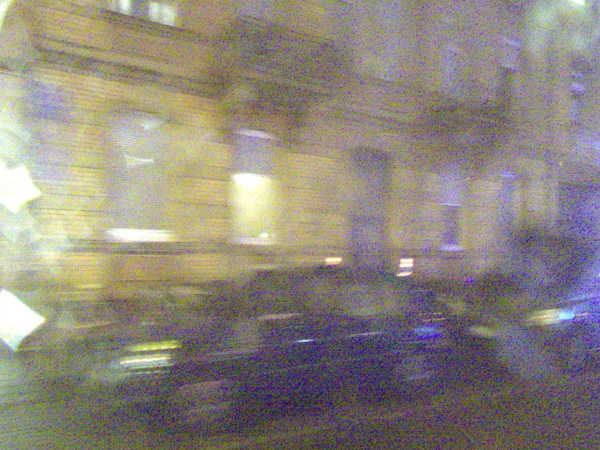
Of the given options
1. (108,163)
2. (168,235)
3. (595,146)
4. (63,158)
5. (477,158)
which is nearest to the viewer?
(63,158)

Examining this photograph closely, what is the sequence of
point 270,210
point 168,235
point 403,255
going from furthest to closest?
1. point 403,255
2. point 270,210
3. point 168,235

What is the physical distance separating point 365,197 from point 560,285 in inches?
227

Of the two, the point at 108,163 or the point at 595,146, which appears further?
the point at 595,146

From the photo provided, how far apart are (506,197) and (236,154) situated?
336 inches

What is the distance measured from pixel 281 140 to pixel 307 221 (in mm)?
1643

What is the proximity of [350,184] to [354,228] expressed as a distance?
3.16ft

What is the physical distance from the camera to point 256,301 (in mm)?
4565

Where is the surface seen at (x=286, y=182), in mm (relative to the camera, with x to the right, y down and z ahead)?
(-277, -805, 10015)

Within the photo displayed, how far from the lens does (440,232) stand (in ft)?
41.8

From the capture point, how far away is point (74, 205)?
785cm

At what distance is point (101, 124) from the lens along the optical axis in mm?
8136

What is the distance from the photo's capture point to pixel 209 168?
9.14 m

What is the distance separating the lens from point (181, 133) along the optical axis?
8862 millimetres

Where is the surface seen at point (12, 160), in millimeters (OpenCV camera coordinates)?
(-4293, -928, 7342)

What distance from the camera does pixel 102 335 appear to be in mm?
7779

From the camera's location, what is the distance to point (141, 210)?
862 cm

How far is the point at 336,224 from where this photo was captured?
10679 millimetres

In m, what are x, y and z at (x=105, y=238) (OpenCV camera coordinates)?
(-3.18, 0.21, 8.04)

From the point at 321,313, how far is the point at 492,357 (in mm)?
3612

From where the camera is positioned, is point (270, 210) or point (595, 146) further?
point (595, 146)

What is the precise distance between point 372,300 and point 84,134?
215 inches
